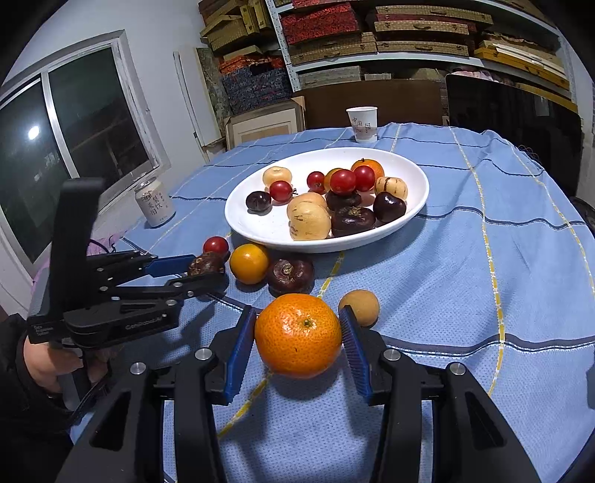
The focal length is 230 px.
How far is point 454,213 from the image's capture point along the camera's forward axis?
0.682 ft

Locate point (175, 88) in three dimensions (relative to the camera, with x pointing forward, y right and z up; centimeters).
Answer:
(108.3, -84.2, 112.5)

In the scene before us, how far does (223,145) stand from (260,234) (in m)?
1.663

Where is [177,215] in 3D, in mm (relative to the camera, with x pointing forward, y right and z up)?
(411, -245, 76)

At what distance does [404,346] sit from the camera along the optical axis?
13.6 centimetres

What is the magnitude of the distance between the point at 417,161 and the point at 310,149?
0.265 m

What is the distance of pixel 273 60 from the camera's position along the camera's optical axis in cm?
126.6

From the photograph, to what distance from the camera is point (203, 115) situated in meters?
1.356

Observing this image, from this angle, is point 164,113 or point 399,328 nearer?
point 399,328

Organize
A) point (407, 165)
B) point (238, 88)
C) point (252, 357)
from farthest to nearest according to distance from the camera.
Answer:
point (238, 88) > point (407, 165) > point (252, 357)

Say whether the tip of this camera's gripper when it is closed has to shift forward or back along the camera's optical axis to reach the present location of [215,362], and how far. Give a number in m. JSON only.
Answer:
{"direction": "back", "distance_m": 0.056}

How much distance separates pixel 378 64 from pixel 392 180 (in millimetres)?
1309

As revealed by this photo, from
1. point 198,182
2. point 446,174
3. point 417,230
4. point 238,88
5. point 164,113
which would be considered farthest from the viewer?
point 238,88

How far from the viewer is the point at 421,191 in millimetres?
221

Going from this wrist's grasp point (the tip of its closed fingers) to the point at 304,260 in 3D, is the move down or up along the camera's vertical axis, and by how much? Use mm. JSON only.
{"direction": "up", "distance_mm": 30}

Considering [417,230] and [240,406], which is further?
[417,230]

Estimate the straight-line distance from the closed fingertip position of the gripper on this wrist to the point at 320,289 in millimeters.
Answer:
68

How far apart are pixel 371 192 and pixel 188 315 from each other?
0.824 ft

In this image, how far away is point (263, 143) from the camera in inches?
26.47

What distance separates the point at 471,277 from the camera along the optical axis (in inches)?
6.17

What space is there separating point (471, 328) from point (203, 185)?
0.559 meters

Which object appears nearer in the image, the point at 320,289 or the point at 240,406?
the point at 240,406

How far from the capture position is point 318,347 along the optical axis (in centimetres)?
10.2

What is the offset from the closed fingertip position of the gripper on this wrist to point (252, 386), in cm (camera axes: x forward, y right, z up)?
(1.0, -3.4, -5.7)

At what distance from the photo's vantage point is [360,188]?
0.816ft

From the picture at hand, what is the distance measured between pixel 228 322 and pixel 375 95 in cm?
135.5

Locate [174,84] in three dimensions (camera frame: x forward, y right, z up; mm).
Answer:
(1065, -844, 1152)
